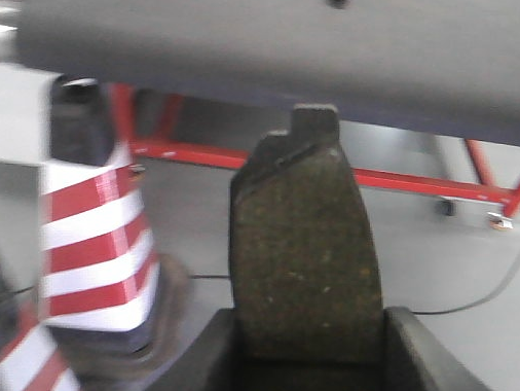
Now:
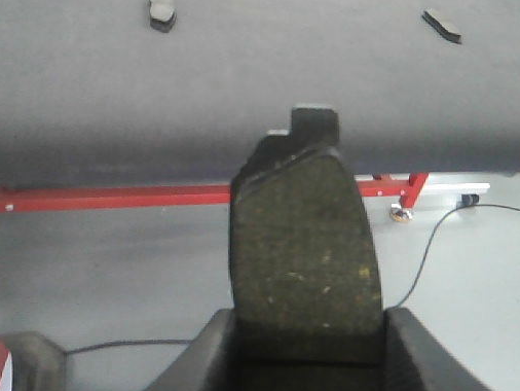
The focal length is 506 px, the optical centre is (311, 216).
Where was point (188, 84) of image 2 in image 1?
[353, 46]
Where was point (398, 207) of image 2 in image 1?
[495, 215]
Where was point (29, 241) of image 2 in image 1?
[174, 184]
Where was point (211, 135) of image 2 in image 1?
[365, 85]
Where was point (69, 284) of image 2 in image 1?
[200, 224]
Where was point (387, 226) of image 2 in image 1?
[484, 232]
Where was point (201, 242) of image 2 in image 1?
hidden
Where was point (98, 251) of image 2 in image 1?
[226, 203]
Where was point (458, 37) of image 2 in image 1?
out of view
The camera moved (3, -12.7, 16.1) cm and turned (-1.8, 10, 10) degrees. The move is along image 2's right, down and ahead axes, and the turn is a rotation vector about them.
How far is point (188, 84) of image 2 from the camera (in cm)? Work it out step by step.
Match in image 1: (353, 46)
Lens distortion: small
Without the rotation = (353, 46) rotated by (1.8, -10, -10) degrees = (233, 30)
Disparity in y = 30 - 84 = -54 px
Pixels from centre = 30 - 216 = -186 px
Depth = (focal length × move down - pixels from centre × move ahead) / disparity = (506 × (-12.7) - (-186) × 16.1) / (-54) = (-6426.2 - (-2994.6)) / (-54) = -3431.6 / (-54) = 63.5 cm
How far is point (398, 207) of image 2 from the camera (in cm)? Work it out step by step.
Match in image 1: (495, 215)
Lens distortion: small
Without the rotation = (495, 215) rotated by (1.8, -10, -10) degrees = (397, 176)
Disparity in y = 176 - 207 = -31 px
Pixels from centre = 176 - 216 = -40 px
Depth = (focal length × move down - pixels from centre × move ahead) / disparity = (506 × (-12.7) - (-40) × 16.1) / (-31) = (-6426.2 - (-644)) / (-31) = -5782.2 / (-31) = 186.5 cm
